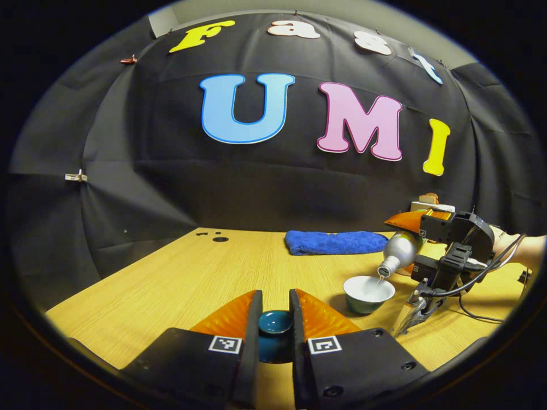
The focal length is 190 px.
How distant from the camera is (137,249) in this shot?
21.05 inches

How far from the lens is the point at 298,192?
0.625 meters

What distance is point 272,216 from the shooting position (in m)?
0.652

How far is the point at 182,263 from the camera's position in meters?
0.361

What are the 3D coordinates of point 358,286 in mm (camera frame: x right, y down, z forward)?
(132, 143, 234)

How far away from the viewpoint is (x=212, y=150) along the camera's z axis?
22.38 inches

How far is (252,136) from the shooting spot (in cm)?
55.6

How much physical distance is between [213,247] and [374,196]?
1.996 feet

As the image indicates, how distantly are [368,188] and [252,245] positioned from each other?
1.575 ft

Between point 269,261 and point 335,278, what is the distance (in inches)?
6.65

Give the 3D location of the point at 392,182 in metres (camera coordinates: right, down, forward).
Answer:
(0.470, -0.105, 0.609)

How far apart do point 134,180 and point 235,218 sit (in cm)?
43.8

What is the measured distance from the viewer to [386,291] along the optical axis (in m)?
0.200

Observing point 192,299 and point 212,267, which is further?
point 212,267

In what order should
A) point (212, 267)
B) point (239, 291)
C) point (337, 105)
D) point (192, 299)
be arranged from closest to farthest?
point (192, 299)
point (239, 291)
point (212, 267)
point (337, 105)

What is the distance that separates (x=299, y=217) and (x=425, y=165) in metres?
0.634

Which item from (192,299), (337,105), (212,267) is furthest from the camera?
(337,105)

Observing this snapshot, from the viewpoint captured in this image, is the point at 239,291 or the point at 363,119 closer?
the point at 239,291

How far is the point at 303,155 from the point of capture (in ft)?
1.923

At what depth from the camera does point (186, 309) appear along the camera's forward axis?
0.667 feet

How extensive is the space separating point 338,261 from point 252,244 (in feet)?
0.883

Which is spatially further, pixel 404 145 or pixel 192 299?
pixel 404 145

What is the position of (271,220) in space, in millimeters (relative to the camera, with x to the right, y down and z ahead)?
(-7, 62, 656)
